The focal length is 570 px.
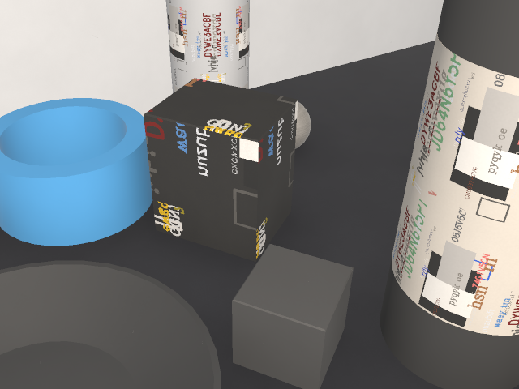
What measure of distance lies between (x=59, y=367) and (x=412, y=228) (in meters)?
0.17

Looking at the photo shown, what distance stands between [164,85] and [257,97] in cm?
28.4

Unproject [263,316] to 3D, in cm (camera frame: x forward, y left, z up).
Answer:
(24.1, -0.2, -5.2)

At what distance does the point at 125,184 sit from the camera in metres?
0.34

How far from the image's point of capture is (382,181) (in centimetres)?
40.0

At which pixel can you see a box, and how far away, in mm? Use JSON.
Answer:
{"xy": [222, 165], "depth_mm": 299}

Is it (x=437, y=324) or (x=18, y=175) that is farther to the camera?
(x=18, y=175)

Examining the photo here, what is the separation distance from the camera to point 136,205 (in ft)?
1.16

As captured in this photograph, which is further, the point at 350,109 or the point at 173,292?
the point at 350,109

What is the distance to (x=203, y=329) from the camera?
0.25 meters

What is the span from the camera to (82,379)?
0.835 ft

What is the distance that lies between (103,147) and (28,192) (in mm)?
91

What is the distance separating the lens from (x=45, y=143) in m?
0.39

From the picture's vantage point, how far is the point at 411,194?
0.774 ft

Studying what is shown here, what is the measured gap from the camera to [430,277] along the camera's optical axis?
235 millimetres

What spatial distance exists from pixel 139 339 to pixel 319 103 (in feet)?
0.99

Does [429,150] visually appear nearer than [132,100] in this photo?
Yes

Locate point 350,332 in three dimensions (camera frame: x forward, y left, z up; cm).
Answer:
(28.5, -4.6, -7.0)
